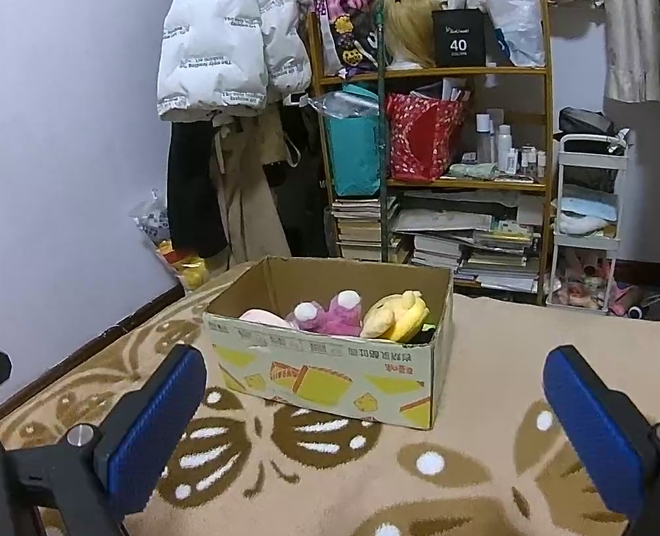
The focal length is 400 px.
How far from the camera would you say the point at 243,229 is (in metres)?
1.344

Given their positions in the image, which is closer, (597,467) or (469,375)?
(597,467)

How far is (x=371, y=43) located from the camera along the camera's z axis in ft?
3.482

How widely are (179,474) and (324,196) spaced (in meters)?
1.121

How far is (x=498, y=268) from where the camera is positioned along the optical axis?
117.5cm

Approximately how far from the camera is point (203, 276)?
53.24 inches

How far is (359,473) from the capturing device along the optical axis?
1.131 feet

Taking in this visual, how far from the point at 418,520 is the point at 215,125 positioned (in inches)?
45.00

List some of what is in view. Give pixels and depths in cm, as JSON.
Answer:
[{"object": "printed cardboard box", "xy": [331, 370], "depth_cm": 37.6}, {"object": "wooden shelf", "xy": [436, 73], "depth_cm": 97.4}, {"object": "yellow plush toy", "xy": [397, 315], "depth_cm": 34.9}, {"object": "pink plush toy", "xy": [335, 315], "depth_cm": 36.7}, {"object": "black box", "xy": [459, 38], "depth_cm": 91.7}, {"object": "beige butterfly-patterned carpet", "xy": [482, 458], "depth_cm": 33.1}]

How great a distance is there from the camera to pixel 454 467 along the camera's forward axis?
330 mm

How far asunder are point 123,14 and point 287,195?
3.023ft

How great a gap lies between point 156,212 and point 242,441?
1087mm

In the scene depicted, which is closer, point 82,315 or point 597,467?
point 597,467

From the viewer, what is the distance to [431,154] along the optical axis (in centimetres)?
109.1

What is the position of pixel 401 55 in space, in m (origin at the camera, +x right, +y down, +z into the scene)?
(0.199, -0.622, 1.052)

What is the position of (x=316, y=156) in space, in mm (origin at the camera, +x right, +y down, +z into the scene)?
(-49, -386, 1366)

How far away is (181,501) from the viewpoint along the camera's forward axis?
0.329 m

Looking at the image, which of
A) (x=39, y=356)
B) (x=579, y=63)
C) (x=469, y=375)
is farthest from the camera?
(x=39, y=356)
